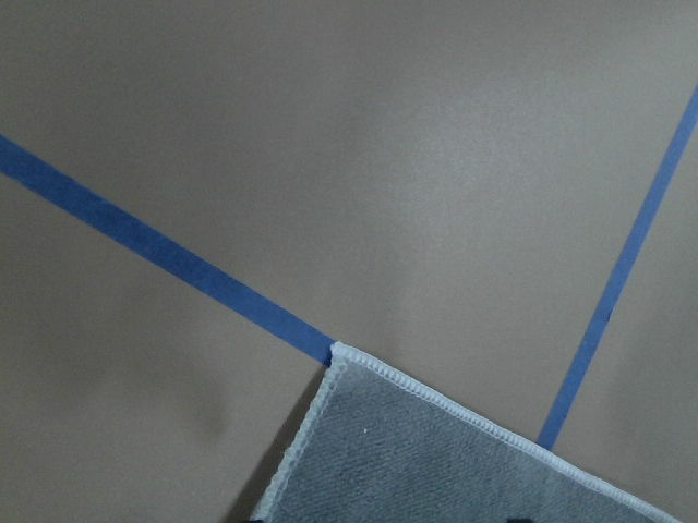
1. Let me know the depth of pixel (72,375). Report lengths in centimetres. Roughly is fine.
Depth: 17 centimetres.
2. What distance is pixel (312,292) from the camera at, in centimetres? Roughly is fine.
The camera is 20 centimetres from pixel (312,292).
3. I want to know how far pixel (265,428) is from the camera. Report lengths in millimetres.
193 millimetres.
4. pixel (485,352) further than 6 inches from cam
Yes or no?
yes
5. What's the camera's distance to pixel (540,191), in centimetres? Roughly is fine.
Approximately 24 centimetres.
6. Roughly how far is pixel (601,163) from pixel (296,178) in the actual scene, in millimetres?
Around 155 millimetres, point to point.
